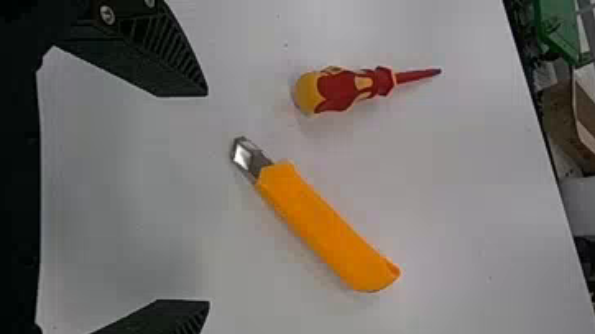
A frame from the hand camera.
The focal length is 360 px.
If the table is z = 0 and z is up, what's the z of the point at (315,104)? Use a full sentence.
Measured up from the table, the point at (315,104) is at 1.0 inches.
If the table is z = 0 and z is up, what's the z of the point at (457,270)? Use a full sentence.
Relative to the table, the height of the point at (457,270) is 0.0 inches.
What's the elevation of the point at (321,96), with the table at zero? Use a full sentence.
The point at (321,96) is 1.3 inches above the table.
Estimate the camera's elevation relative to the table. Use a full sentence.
The camera is 8.7 inches above the table.
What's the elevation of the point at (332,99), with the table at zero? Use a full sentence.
The point at (332,99) is 1.2 inches above the table.
